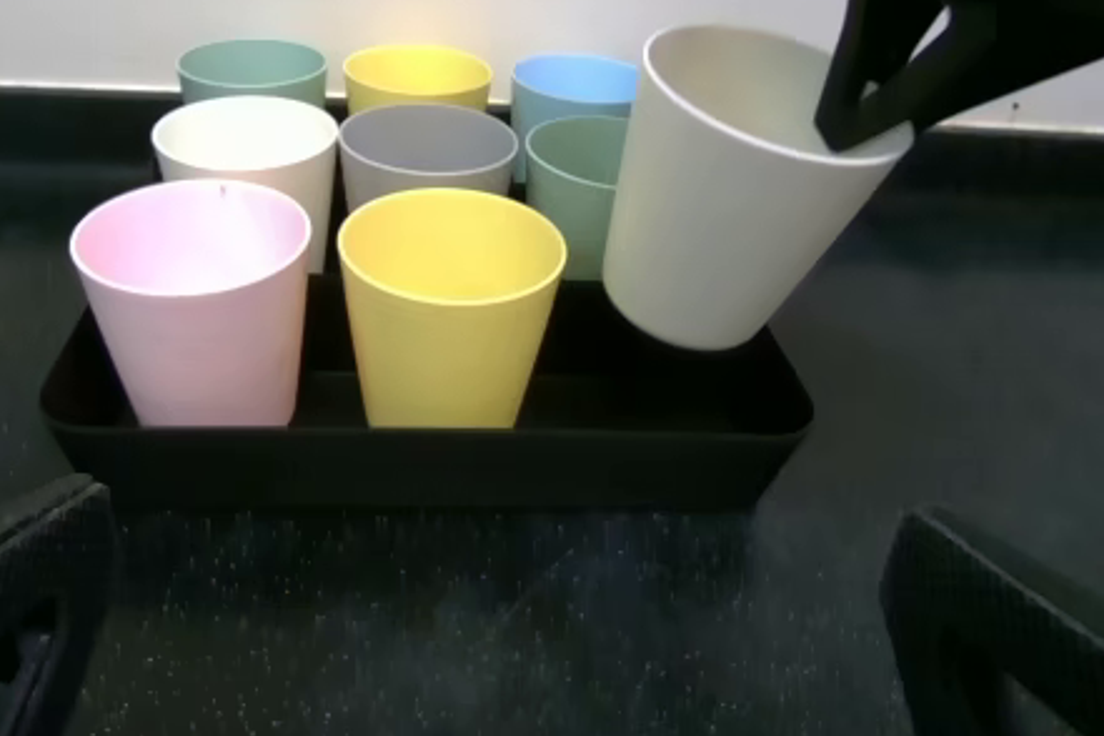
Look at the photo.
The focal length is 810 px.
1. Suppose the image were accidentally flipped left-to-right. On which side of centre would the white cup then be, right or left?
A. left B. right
A
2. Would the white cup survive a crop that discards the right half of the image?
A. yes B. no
B
